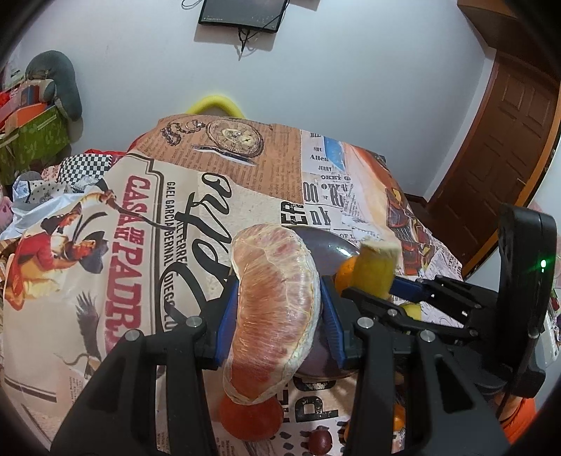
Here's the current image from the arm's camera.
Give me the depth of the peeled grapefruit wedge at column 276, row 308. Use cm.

9.4 centimetres

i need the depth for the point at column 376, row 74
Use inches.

39.9 inches

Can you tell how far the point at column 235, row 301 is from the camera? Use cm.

9.8 centimetres

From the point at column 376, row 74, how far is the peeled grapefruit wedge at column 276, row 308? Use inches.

58.4 inches

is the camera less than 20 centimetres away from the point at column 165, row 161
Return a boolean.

false

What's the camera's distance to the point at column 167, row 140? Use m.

0.336 metres

